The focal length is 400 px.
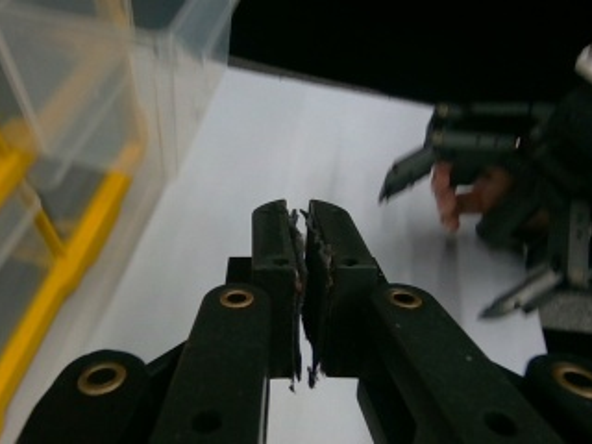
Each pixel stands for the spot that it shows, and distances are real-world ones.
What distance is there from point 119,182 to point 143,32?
0.662ft

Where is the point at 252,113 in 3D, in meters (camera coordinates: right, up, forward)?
(-0.047, 0.115, 0.425)

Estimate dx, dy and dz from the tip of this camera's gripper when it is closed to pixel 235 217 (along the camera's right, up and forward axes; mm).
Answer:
(-51, 12, 227)

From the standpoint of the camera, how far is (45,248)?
24.6cm

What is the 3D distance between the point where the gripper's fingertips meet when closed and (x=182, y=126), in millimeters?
101

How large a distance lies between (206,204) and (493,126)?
0.221m

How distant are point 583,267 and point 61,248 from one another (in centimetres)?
30.8

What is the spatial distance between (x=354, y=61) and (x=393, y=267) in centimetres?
107.0

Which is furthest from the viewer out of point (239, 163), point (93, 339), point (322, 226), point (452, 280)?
point (239, 163)

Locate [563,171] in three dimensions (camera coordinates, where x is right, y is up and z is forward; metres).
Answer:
(0.150, 0.029, 0.240)

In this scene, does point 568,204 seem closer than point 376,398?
No

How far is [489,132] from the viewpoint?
0.256 meters

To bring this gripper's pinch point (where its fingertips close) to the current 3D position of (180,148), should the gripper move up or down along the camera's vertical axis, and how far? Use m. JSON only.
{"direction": "up", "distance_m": 0.043}

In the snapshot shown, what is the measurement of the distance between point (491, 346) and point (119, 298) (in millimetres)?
276

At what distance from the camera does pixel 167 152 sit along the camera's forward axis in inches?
7.16

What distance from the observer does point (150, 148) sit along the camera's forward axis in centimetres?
17.9

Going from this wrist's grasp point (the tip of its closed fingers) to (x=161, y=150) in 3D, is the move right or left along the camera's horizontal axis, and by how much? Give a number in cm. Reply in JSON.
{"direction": "left", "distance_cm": 6.1}

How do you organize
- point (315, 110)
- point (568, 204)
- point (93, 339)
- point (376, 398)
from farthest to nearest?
1. point (315, 110)
2. point (93, 339)
3. point (568, 204)
4. point (376, 398)

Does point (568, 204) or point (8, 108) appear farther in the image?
point (568, 204)

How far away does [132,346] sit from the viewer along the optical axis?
26.2 cm

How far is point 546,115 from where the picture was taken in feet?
0.839

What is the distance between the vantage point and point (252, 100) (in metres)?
0.437

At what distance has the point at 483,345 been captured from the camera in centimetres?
31.0

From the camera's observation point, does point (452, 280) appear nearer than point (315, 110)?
Yes

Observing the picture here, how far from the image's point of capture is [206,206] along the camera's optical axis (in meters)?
0.343

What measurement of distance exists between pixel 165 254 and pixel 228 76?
0.803 feet

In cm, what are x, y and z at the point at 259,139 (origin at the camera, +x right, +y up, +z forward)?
(-3.7, 8.3, 40.2)
